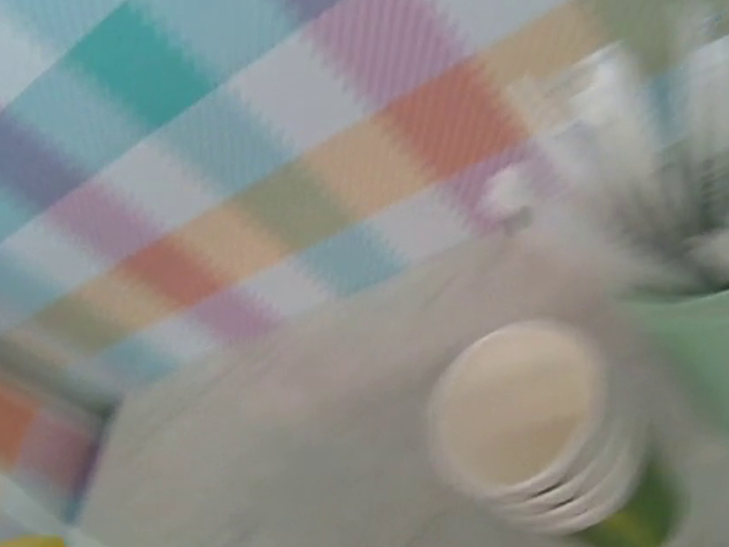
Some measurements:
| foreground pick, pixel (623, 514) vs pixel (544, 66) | pixel (623, 514) |
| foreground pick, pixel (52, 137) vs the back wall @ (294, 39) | the back wall @ (294, 39) |
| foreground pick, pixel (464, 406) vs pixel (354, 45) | pixel (464, 406) |
